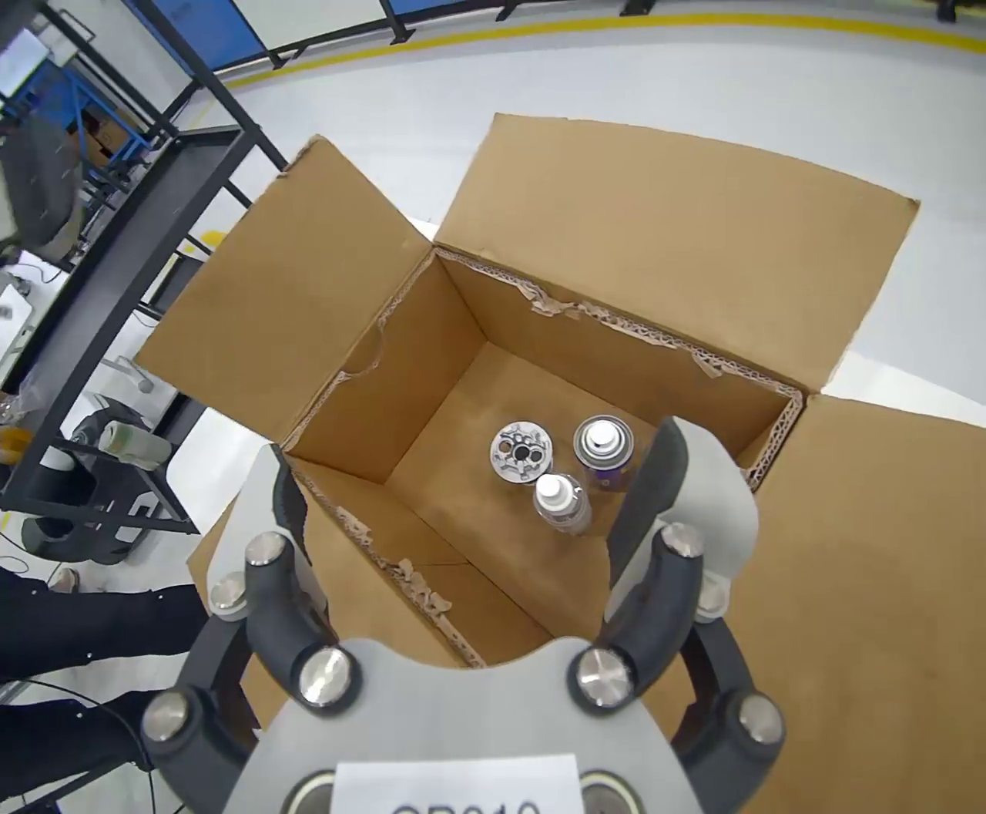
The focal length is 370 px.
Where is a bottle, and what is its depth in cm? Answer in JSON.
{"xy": [559, 496], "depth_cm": 26.1}
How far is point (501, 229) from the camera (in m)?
0.298
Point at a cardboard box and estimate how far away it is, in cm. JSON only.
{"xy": [642, 275], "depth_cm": 24.1}
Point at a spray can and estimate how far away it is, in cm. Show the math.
Position in the image: (604, 439)
Endpoints: (574, 450), (631, 455)
Size in the image = √((631 − 574)² + (455 − 450)²) = 57 px
Real size ≈ 4.1 cm
Depth = focal length × real size ÷ size in the image = 370 × 4.1 ÷ 57 = 26.6 cm
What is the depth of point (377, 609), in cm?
22.8
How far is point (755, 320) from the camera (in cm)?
20.9
